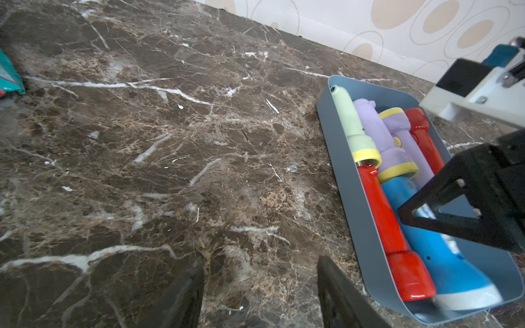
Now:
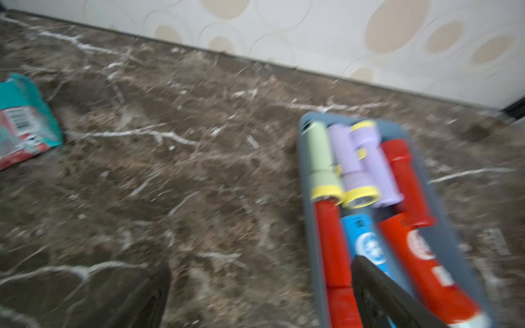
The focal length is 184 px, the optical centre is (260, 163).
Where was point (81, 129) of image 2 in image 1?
[49, 76]
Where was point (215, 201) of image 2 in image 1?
[241, 169]
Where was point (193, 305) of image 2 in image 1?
[235, 288]
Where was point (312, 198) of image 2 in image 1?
[356, 161]
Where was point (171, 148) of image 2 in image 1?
[180, 107]
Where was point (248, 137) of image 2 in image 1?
[267, 101]
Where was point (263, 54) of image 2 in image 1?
[267, 17]
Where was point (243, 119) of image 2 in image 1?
[258, 82]
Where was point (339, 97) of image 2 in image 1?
[347, 69]
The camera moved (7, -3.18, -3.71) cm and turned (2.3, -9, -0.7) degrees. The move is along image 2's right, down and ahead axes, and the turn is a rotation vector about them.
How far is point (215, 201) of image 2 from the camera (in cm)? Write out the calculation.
Same point in image 1: (241, 169)
Lens distortion: small
With the camera's turn undone = (241, 169) rotated by (-2.3, 9, 0.7) degrees = (270, 176)
Parallax in x = 270 - 215 = 55 px
Pixels from centre = 270 - 260 = 10 px
Depth = (focal length · move right - pixels from centre · move ahead) / parallax = (184 · 7 - 10 · (-3.71)) / 55 = (1288 - (-37.1)) / 55 = 1325.1 / 55 = 24.1 cm
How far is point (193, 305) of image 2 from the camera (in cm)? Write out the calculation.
Same point in image 1: (235, 288)
Lens distortion: small, but non-square pixels can throw off triangulation
Depth by eye ≈ 18.7 cm
